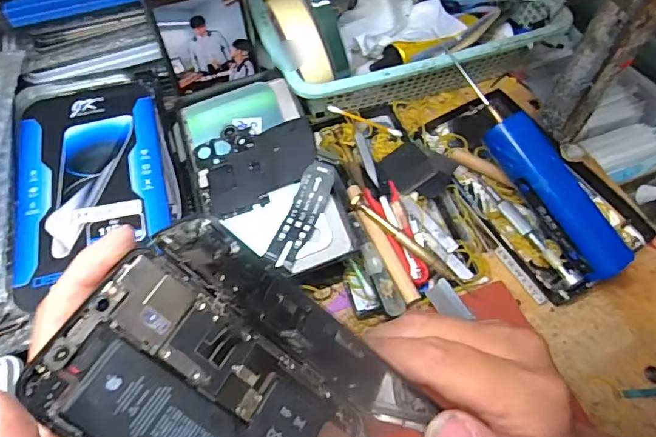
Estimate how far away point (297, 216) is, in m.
0.342
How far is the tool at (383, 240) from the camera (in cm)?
35.8
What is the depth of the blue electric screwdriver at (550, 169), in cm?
36.4
